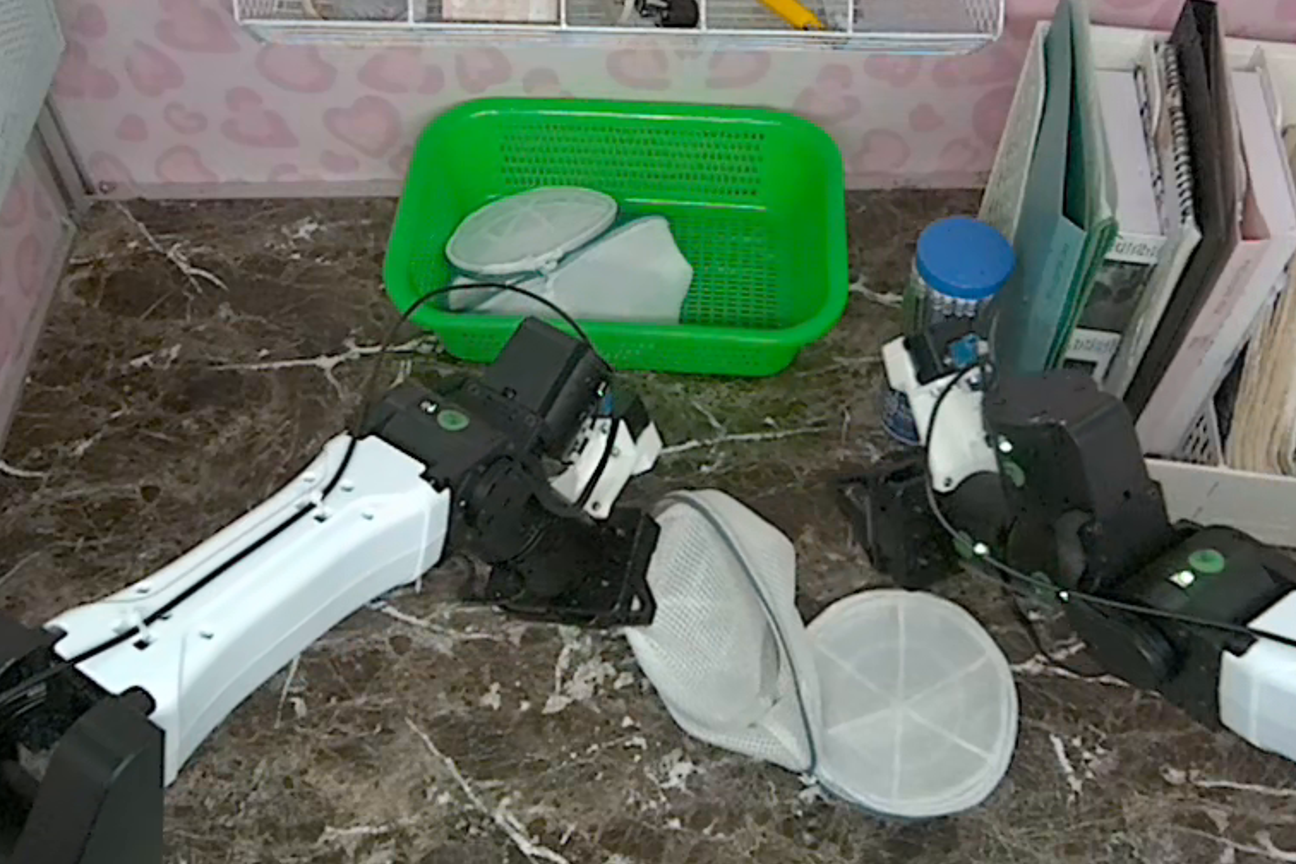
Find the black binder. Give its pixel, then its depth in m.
(1202, 72), 0.865 m
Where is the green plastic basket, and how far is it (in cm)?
(684, 232), 119.7 cm
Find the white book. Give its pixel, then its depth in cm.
(1262, 151), 89.0 cm
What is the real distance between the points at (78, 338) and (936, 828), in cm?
80.9
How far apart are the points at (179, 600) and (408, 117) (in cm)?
75.9
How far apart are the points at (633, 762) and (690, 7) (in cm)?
53.6
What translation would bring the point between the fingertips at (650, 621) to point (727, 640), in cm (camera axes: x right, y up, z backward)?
5.2, -2.1, -3.2
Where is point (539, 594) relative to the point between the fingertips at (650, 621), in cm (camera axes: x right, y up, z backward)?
-6.6, 3.8, 8.6
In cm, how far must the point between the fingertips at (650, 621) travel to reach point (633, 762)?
12.6
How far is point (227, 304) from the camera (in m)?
1.15
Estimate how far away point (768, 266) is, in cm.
116.4
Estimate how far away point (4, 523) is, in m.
1.01
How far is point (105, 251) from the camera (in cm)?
120.0
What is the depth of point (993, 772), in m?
0.85
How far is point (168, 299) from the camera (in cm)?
115.8
